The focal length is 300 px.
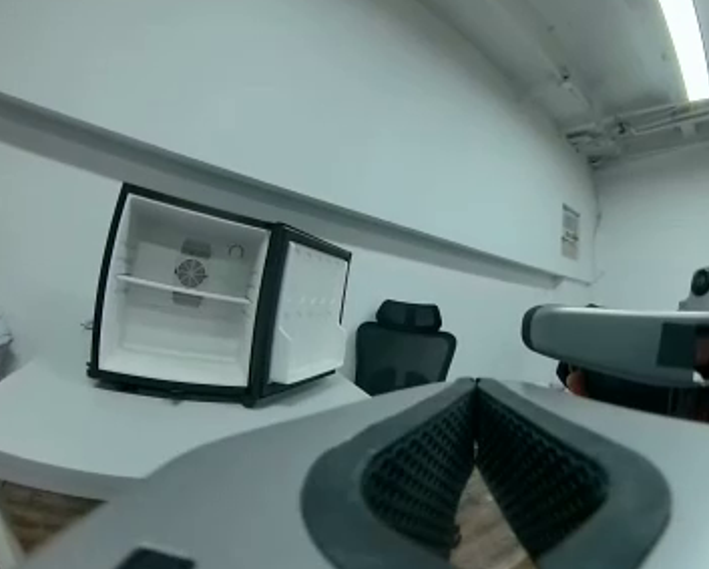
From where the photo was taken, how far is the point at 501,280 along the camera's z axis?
217.6 cm

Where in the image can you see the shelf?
(181, 290)

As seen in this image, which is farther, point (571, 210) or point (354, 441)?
point (571, 210)

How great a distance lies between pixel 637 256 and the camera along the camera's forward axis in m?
2.270

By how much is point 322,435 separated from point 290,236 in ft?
2.694

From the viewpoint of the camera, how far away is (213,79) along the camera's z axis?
4.024ft

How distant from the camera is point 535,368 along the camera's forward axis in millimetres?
2440

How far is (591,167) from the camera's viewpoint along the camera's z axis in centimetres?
271.9

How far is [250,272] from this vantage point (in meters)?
1.058

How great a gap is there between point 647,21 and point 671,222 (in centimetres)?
205.8

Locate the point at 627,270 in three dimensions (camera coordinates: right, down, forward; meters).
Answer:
(2.849, -0.040, 2.373)

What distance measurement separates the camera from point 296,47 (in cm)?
134.0

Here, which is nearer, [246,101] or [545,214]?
[246,101]

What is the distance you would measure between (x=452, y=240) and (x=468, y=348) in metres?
0.806

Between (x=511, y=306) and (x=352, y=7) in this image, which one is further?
(x=511, y=306)

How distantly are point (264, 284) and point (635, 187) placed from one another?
3731 mm

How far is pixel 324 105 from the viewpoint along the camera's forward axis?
1.442 m

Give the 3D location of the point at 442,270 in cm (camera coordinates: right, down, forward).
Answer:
(56.5, -8.4, 193.6)
